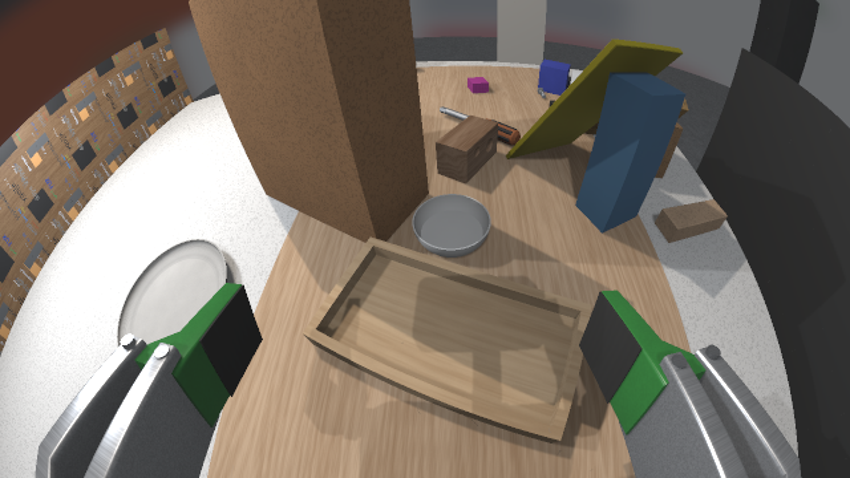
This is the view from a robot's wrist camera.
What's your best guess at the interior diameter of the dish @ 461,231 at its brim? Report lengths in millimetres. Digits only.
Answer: 54
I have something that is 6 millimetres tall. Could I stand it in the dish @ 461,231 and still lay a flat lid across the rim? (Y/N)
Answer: Y.
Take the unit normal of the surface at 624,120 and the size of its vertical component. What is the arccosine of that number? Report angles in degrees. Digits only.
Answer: 90
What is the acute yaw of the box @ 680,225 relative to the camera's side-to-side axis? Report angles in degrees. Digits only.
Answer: 8
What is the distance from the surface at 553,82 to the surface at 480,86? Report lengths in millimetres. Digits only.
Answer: 111
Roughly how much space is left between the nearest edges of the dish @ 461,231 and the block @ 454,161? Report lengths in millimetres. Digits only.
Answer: 35
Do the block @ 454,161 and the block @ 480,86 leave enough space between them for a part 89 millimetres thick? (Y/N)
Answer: Y.
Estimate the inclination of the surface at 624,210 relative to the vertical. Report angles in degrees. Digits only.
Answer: 0
